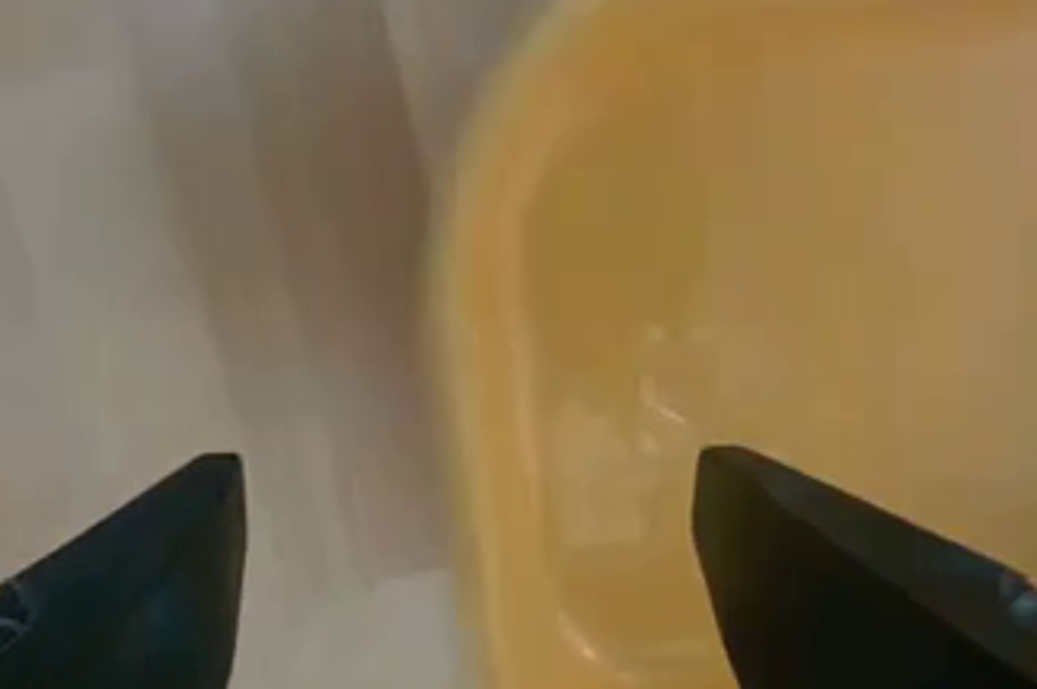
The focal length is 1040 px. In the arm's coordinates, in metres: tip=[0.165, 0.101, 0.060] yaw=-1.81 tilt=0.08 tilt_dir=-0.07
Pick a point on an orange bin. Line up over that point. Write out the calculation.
Orange bin: pixel (917, 304)
Spot straight below the gripper: (466, 322)
Offset right in the image ≈ 0.079 m
Offset up in the image ≈ 0.003 m
Image right, in the arm's axes = (cos(yaw), sin(yaw)) = (cos(-1.81), sin(-1.81)) = (-0.237, -0.972)
Image up, in the arm's axes = (-sin(yaw), cos(yaw)) = (0.972, -0.237)
Move = offset right × image right + offset up × image up = 0.079 × (-0.237, -0.972) + 0.003 × (0.972, -0.237) = (-0.016, -0.077) m
Goal = tip + move = (0.165, 0.101) + (-0.016, -0.077) = (0.149, 0.024) m
Length of the move = √((-0.016)² + (-0.077)²) = 0.079 m
Lined up to begin with (within 0.02 m)? 0.079 ≥ 0.02, so no
